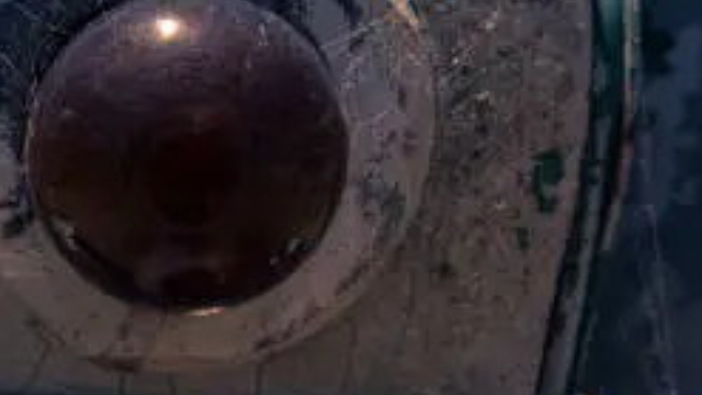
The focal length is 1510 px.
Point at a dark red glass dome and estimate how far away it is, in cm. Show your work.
Position in the image: (186, 149)
Edge pixels: (81, 271), (294, 29)
Size in pixels = √((294 − 81)² + (271 − 29)²) = 322 px
True size ≈ 6.0 cm
Distance = focal length × true size / size in pixels = 1510 × 6.0 / 322 = 28.1 cm
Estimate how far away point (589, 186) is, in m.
0.324
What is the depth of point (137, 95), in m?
0.276
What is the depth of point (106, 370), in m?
0.329
